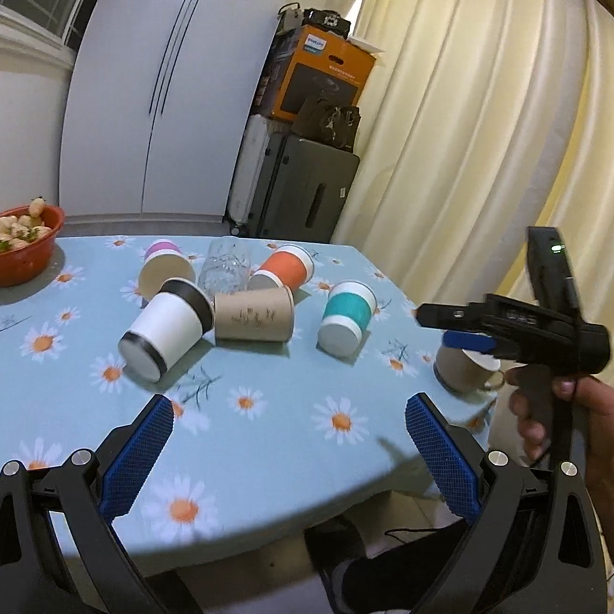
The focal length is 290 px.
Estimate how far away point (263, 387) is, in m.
0.307
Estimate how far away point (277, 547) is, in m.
0.480
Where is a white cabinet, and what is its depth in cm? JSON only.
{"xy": [162, 104], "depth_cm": 107.9}
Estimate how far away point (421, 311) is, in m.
0.211
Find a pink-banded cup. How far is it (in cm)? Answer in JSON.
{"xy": [163, 269], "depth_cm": 33.0}
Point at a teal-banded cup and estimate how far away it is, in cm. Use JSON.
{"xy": [346, 318], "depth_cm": 35.7}
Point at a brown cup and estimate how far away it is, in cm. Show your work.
Location: (252, 315)
Edge pixels: (214, 315), (294, 315)
Size in pixels = 294 − 214 = 80 px
Real size ≈ 9.0 cm
Distance from the camera = focal length × real size ÷ size in pixels = 290 × 9.0 ÷ 80 = 32.6 cm
